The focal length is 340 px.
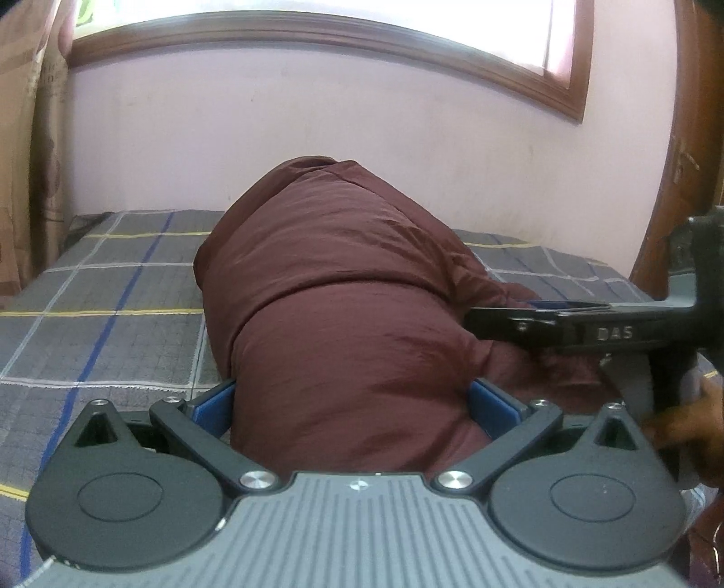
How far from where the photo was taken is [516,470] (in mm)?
58

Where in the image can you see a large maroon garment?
(344, 290)

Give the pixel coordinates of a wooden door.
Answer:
[679, 158]

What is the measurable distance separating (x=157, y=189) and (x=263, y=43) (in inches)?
12.69

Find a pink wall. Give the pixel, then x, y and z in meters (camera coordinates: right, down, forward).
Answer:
[317,136], at (-0.073, -0.291, 0.534)

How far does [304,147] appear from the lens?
0.540 meters

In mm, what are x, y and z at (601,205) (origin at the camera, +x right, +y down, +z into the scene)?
(648, -264, 705)

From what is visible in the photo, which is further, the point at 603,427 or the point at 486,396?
the point at 486,396

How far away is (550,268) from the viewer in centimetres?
57.7

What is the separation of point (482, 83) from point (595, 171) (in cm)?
39.5

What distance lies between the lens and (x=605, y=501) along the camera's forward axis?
4.2cm

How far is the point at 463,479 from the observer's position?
0.060 metres

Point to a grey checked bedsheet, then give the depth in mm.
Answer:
[104,326], 249 mm

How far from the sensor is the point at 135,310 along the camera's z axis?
0.276m

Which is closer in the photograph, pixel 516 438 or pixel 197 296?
pixel 516 438

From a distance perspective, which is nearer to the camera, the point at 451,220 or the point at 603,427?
the point at 603,427

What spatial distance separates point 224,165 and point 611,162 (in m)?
0.921

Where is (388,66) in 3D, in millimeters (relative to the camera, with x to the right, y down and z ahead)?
(51, -421, 491)

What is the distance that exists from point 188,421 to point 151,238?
1.470 feet

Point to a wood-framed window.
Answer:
(453, 59)

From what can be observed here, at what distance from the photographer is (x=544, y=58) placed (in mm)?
549

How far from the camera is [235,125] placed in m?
0.494
